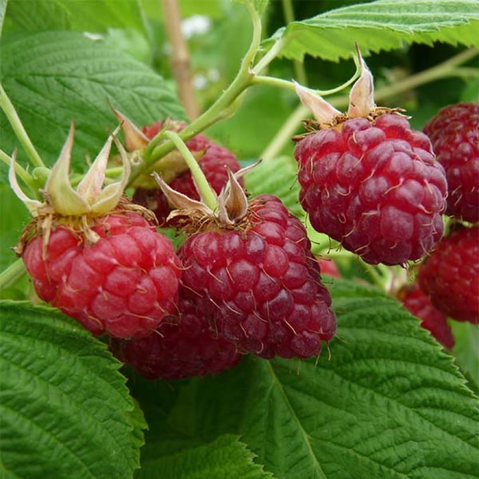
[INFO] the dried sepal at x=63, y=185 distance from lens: 14.3 cm.
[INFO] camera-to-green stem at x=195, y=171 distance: 15.6 cm.
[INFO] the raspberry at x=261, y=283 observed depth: 14.8 cm.
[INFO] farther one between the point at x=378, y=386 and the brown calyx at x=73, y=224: The point at x=378, y=386.
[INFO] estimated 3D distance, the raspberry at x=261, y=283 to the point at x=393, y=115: 2.8 cm.
